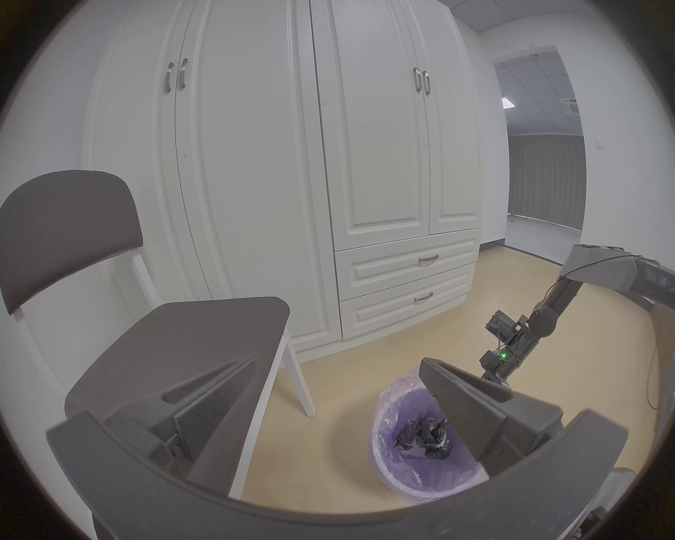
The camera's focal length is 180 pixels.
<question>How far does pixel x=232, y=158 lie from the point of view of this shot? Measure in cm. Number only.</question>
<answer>38.3</answer>
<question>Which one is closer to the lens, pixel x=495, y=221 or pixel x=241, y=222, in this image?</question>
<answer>pixel x=241, y=222</answer>
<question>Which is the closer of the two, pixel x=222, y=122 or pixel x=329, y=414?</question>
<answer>pixel x=222, y=122</answer>
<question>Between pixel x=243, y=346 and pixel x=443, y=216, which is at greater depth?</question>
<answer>pixel x=443, y=216</answer>
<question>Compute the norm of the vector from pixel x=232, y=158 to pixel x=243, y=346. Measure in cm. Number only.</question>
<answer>44.7</answer>
